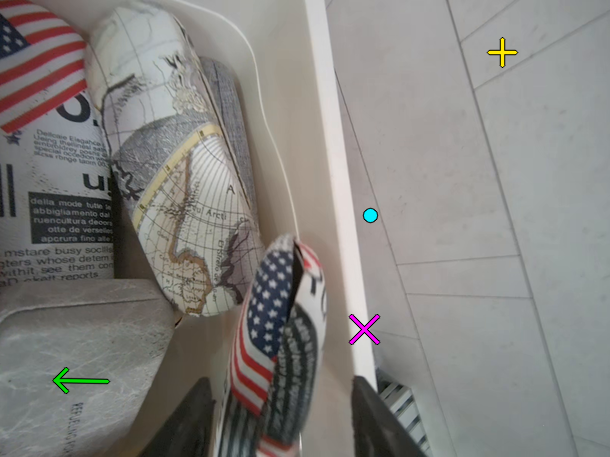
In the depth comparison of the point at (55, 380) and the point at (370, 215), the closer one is the point at (55, 380).
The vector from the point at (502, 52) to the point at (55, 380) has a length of 337 mm.
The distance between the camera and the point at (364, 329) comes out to 126 mm.
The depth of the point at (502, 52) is 218 mm.
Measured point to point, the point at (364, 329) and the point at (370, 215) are 239 mm apart.
